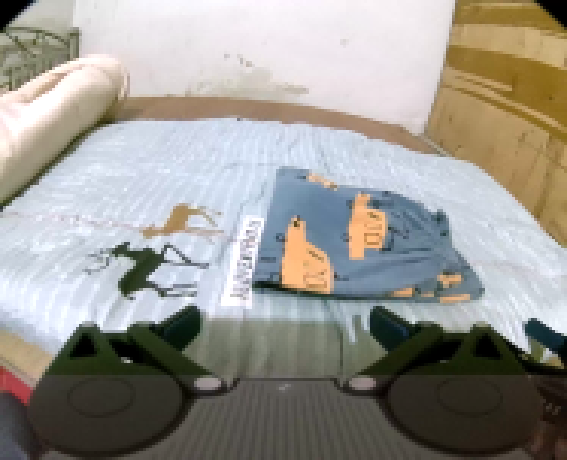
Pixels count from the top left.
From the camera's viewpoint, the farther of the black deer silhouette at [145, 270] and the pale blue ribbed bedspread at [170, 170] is the pale blue ribbed bedspread.
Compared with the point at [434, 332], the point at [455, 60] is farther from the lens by 0.871 m.
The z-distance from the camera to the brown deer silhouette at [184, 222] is 0.261 m.
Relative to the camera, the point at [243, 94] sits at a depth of 1.297 m.
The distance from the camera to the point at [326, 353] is 0.160 m.
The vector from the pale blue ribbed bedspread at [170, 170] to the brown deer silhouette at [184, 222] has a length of 0.164 m.
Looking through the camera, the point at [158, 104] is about 1.048 m away.
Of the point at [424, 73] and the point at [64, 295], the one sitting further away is the point at [424, 73].
